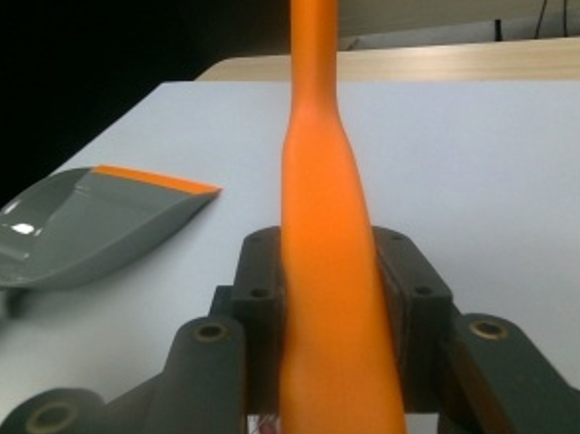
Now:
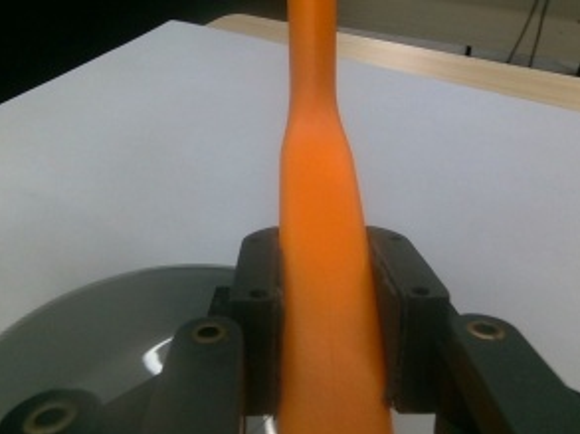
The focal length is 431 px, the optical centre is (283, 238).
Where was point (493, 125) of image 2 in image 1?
[469, 119]
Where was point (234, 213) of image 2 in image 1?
[205, 268]
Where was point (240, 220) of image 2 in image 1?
[210, 275]
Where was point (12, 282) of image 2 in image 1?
[15, 370]
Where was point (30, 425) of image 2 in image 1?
on the gripper
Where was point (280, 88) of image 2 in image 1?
[256, 127]
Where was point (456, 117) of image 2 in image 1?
[429, 119]
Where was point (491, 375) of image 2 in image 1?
on the gripper
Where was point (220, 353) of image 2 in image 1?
on the gripper
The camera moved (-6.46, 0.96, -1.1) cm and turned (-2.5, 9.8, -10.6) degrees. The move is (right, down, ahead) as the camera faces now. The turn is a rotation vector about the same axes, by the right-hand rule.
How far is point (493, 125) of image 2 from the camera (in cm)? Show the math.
Match in image 1: (469, 119)
Lens distortion: small
With the camera's turn undone = (469, 119) rotated by (2.5, -9.8, 10.6) degrees = (408, 134)
Disparity in x = 408 − 493 = -85 px
Pixels from centre = 408 − 283 = 125 px
Depth = (focal length × move right − pixels from centre × move ahead) ÷ disparity = (431 × (-6.46) − 125 × (-1.1)) ÷ (-85) = (-2784.26 − (-137.5)) ÷ (-85) = -2646.76 ÷ (-85) = 31.1 cm
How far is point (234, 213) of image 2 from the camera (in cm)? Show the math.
Match in image 1: (205, 268)
Lens distortion: small
With the camera's turn undone = (205, 268) rotated by (2.5, -9.8, 10.6) degrees = (124, 228)
Disparity in x = 124 − 234 = -110 px
Pixels from centre = 124 − 283 = -159 px
Depth = (focal length × move right − pixels from centre × move ahead) ÷ disparity = (431 × (-6.46) − (-159) × (-1.1)) ÷ (-110) = (-2784.26 − 174.9) ÷ (-110) = -2959.16 ÷ (-110) = 26.9 cm
